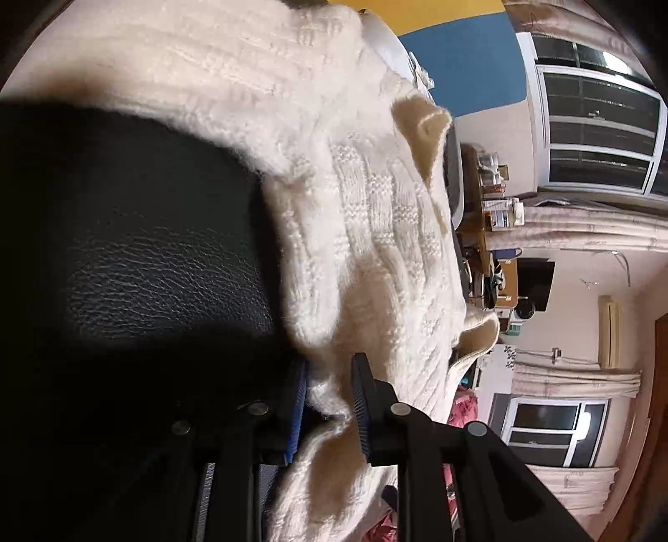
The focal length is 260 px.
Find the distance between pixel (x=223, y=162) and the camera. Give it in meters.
0.090 meters
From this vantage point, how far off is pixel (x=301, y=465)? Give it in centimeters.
11.3 centimeters
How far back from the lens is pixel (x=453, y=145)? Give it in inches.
26.9 inches
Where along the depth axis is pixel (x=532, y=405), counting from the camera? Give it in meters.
2.050 meters
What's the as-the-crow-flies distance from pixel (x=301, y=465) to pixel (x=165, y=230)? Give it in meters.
0.126 meters
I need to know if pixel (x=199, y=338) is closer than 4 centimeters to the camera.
No
